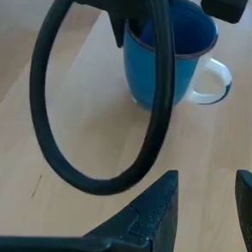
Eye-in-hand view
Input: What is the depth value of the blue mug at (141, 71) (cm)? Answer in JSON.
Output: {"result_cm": 26.6}
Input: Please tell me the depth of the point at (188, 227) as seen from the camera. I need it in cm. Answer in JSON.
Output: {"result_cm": 26.1}
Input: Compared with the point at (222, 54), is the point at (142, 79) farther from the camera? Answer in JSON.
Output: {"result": false}
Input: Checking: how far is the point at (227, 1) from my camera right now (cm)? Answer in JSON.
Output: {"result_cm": 19.3}
